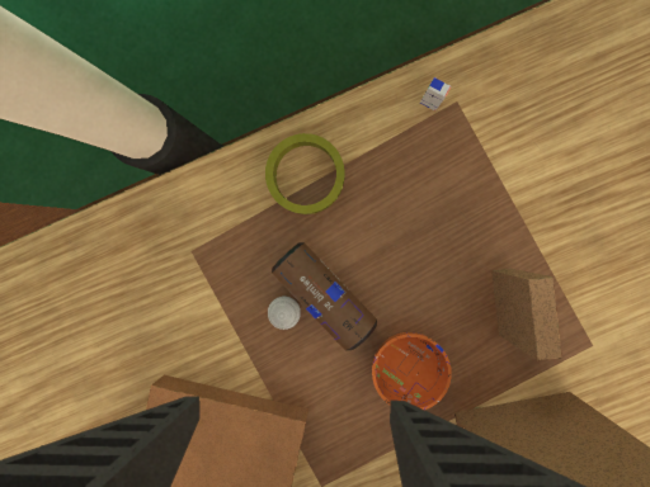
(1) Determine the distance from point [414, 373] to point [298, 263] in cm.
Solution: 20.4
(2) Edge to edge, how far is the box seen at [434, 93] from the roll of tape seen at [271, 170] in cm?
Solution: 11.8
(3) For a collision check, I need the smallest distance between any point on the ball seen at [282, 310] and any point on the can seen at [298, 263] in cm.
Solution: 0.5
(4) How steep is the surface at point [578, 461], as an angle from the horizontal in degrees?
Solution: 90
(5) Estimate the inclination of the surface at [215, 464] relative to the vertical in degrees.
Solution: 90
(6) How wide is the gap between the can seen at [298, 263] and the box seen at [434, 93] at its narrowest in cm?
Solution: 22.2
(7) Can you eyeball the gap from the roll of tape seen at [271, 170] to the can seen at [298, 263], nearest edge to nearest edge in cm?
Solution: 3.5
